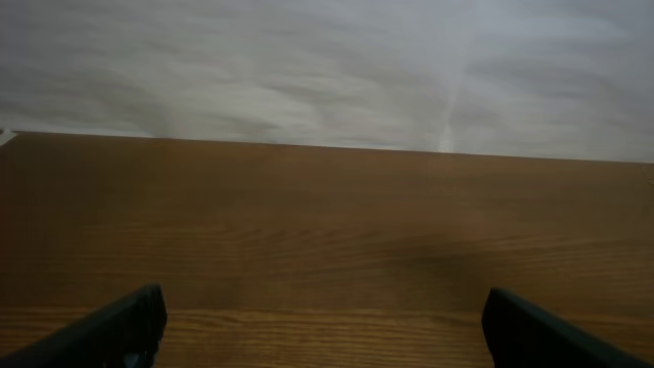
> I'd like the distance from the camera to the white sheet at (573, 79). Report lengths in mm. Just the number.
598
